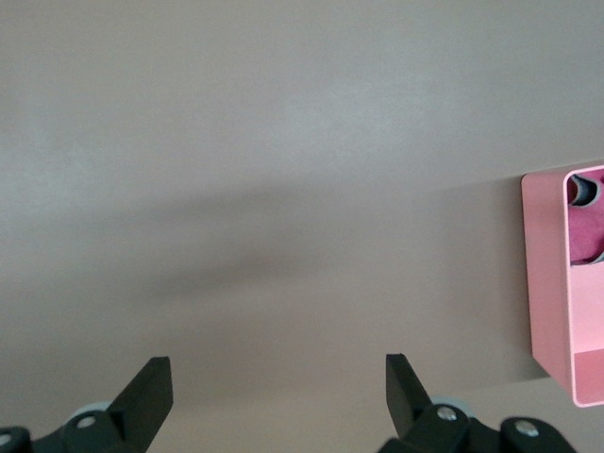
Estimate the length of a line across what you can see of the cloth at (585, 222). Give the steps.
Actual size ≈ 13.6 cm
Edges: (585, 170), (585, 263)
Apparent size = 263 - 170 = 93 px
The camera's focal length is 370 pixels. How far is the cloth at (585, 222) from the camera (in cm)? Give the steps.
Depth = focal length · actual size / apparent size = 370 · 13.6 / 93 = 54.1 cm
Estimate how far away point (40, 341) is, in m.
0.566
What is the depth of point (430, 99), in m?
0.508
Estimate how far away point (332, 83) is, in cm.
50.3
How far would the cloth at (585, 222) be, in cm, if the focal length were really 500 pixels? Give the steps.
Depth = focal length · actual size / apparent size = 500 · 13.6 / 93 = 73.1 cm
